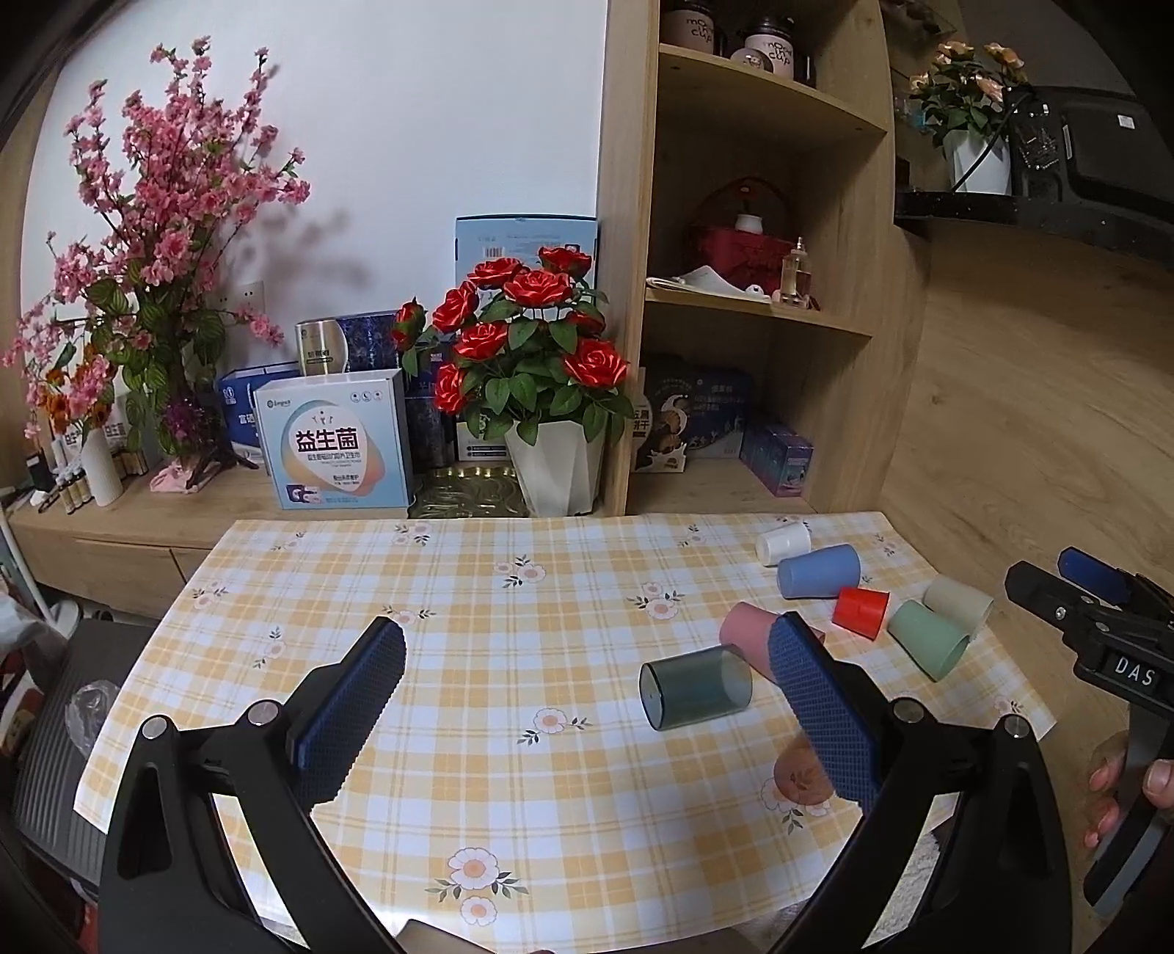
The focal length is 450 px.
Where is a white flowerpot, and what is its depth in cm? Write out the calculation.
Location: (560, 468)
Endpoints: (517, 472), (599, 465)
Span in pixels = √((599 - 517)² + (472 - 465)²) = 82 px
Actual span ≈ 13.1 cm
Distance from the camera = focal length × actual span / span in pixels = 450 × 13.1 / 82 = 71.9 cm
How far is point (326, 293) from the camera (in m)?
0.82
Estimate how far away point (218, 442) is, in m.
0.82
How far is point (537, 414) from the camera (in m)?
0.61
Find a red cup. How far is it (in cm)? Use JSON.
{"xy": [858, 607], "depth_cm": 47.4}
